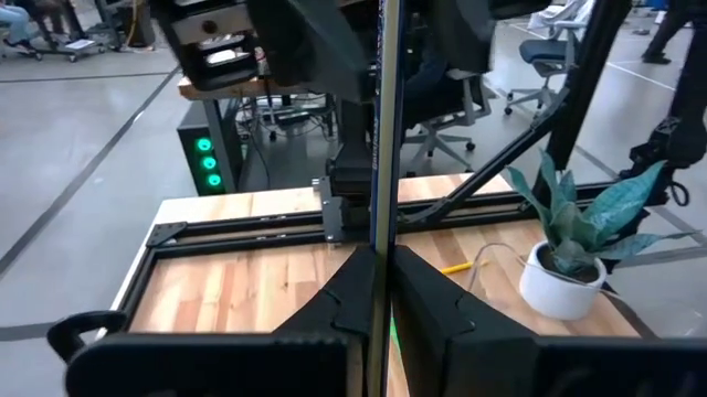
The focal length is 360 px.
Given 4.5 centimetres, is the thin dark pencil at pixel 384,143 nearer the camera than that? True or false? false
Please report the distance between the lens and the surface at 144,286. (in cm) No need to be exact. Reply in plain English. It's about 59 centimetres away.
From this vantage point, how far off is the surface at 113,195? (in cm) No need to be exact. Reply in plain English. Its depth is about 238 centimetres.
what is distance of the surface at 629,99 to the camera
(in cm) No need to be exact. Reply in plain English. Approximately 347 centimetres.
how far away is the surface at 513,152 from the camera in this shot
(in cm) No need to be exact. Reply in plain English. Looks like 60 centimetres.
